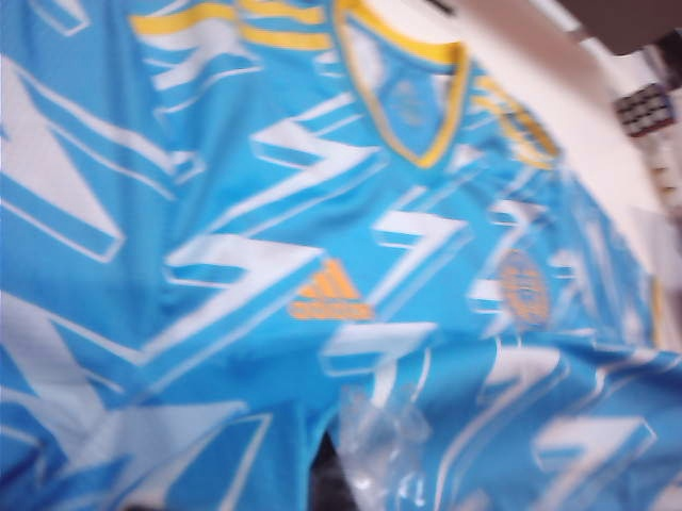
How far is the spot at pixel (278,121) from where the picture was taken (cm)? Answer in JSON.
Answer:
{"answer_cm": 27.0}
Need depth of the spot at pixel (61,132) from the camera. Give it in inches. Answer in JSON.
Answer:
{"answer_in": 7.5}
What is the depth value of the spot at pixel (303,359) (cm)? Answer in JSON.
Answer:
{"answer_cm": 23.3}
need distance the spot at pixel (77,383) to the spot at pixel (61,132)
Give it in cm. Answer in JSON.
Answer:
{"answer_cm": 9.8}
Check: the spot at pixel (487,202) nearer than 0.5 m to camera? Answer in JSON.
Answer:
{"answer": true}
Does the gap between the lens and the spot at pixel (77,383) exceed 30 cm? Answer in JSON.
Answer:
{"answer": false}
